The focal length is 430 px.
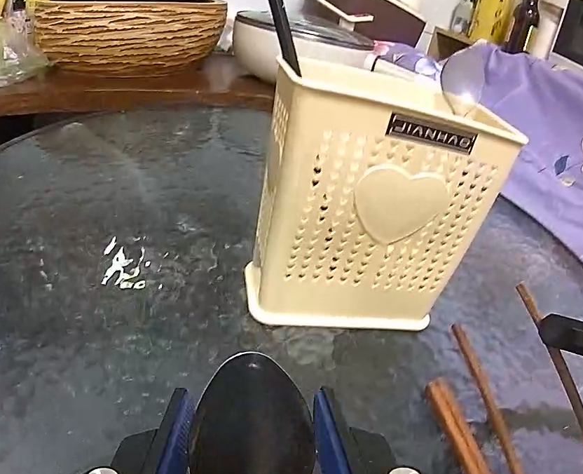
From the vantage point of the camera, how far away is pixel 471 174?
228 mm

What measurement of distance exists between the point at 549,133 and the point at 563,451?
0.80 metres

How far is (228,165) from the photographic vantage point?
0.47m

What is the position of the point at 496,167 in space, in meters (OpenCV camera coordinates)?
(0.119, -0.043, 0.229)

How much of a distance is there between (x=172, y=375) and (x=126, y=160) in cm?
28.4

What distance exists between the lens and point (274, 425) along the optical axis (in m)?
0.11

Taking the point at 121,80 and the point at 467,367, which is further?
the point at 121,80

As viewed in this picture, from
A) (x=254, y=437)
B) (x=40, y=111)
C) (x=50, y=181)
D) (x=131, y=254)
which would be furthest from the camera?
(x=40, y=111)

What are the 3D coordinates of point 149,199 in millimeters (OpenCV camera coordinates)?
(-128, -36, 375)

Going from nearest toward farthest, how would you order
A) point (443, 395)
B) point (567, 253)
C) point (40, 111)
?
point (443, 395), point (567, 253), point (40, 111)

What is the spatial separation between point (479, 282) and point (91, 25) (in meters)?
0.67

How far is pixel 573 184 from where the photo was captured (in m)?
0.73

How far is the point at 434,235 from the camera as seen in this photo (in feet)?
0.84

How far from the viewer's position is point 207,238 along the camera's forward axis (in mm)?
342

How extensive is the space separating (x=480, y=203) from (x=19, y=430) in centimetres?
28.7

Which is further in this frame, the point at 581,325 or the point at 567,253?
the point at 567,253

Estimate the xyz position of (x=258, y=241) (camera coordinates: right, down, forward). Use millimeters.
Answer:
(-21, 3, 282)

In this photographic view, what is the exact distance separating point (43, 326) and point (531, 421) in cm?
33.4

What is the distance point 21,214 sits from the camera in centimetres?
31.7

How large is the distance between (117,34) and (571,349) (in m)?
0.72

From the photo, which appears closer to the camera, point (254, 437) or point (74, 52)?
point (254, 437)

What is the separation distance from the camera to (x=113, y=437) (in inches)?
7.22

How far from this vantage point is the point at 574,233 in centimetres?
65.7
